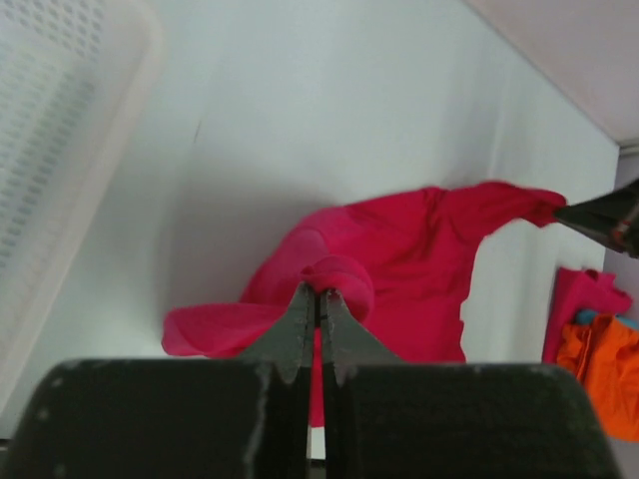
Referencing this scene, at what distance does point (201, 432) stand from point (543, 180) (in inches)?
32.40

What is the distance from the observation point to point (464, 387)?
0.03m

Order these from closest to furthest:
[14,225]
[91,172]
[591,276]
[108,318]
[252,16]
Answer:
[91,172]
[14,225]
[108,318]
[252,16]
[591,276]

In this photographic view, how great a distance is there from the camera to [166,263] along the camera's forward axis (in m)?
0.39

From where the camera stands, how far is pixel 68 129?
345mm

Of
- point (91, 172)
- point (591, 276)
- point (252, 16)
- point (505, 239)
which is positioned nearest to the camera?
point (91, 172)

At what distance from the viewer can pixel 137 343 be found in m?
0.37

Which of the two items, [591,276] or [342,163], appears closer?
[342,163]

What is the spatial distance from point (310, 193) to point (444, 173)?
23.6 centimetres

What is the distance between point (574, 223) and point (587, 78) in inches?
16.90

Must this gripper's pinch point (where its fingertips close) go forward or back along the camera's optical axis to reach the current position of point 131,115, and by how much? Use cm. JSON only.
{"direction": "forward", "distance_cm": 14.1}

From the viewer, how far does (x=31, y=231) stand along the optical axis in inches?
12.98

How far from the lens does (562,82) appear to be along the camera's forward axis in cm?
75.3

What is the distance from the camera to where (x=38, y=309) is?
0.26 m

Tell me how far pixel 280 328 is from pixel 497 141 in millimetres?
667

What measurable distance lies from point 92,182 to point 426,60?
495 millimetres

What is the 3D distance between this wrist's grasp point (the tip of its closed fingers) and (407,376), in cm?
11.6

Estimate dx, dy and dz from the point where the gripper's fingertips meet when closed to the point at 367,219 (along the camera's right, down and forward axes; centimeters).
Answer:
(5.9, -4.8, 34.9)

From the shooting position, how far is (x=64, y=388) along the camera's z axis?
33 millimetres

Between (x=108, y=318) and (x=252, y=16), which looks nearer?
(x=108, y=318)

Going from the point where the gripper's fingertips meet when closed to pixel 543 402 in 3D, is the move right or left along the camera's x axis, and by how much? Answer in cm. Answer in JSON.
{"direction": "right", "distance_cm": 2.0}

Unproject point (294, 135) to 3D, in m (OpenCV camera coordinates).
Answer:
(-0.034, -0.127, 0.461)

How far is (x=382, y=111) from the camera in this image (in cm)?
53.0

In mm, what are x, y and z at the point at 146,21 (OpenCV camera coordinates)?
(-131, -165, 287)

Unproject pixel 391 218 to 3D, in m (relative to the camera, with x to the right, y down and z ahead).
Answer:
(0.092, -0.033, 0.522)

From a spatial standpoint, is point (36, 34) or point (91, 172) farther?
point (36, 34)

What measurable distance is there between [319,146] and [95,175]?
0.869ft
